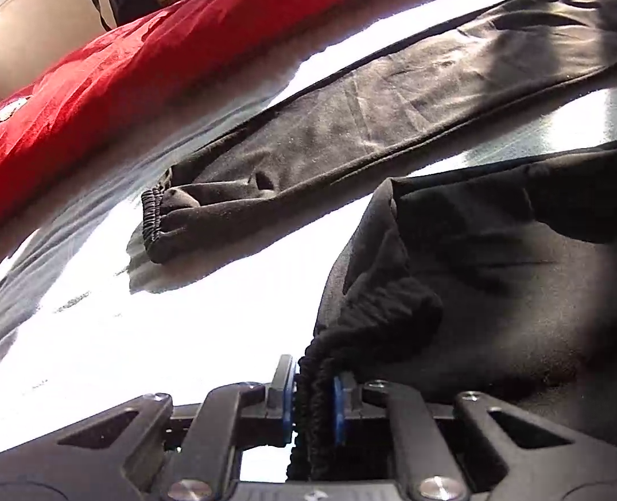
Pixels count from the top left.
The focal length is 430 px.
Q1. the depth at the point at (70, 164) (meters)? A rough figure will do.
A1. 0.61 m.

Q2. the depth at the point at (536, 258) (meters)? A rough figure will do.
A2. 0.18 m.

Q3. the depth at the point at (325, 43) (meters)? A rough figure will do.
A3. 0.55 m.

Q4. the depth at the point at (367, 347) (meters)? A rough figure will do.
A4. 0.13 m.

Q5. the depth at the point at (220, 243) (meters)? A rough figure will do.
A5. 0.33 m.

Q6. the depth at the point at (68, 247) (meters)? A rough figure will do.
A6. 0.45 m.

